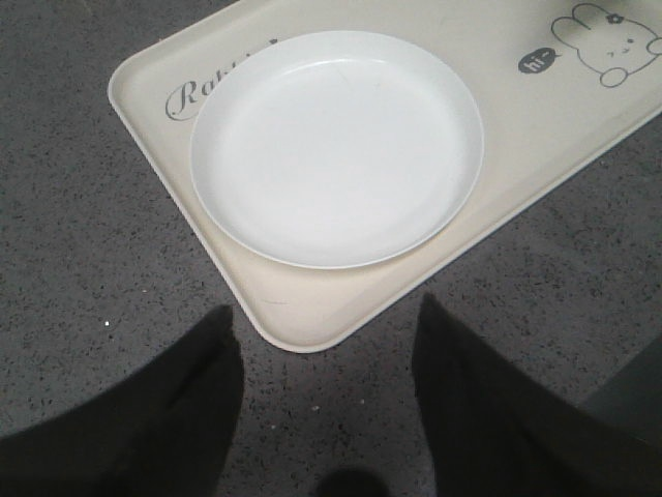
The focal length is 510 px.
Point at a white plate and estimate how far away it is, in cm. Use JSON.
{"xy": [336, 145], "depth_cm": 33.9}
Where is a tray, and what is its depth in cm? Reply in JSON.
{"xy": [557, 97], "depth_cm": 34.3}
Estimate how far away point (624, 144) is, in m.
0.32
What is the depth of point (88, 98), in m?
0.38
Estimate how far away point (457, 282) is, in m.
0.29
